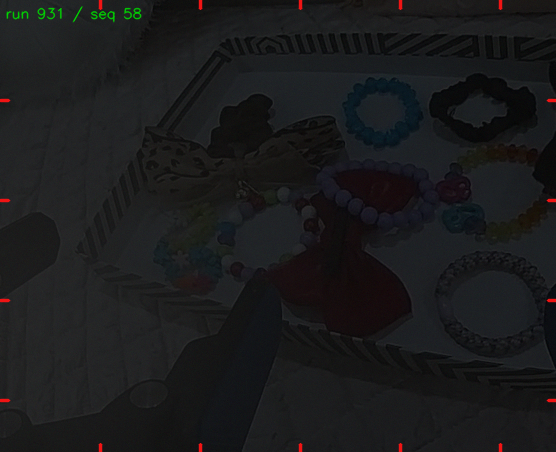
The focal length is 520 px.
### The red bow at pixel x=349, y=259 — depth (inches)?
Around 11 inches.

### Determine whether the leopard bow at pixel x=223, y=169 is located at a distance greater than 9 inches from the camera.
Yes.

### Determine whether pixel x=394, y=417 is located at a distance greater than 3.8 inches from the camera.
Yes.

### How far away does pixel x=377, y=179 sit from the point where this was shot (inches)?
Around 12 inches.

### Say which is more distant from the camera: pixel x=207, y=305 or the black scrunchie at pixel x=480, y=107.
The black scrunchie at pixel x=480, y=107.

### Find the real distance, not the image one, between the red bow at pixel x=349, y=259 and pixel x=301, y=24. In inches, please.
Around 12 inches.

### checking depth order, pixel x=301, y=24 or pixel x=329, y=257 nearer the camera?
Pixel x=329, y=257.

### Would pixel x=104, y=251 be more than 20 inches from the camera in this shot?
No.

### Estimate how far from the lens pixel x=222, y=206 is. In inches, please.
Around 14 inches.

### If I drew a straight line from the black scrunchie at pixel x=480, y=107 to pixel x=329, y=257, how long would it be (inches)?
Around 6 inches.

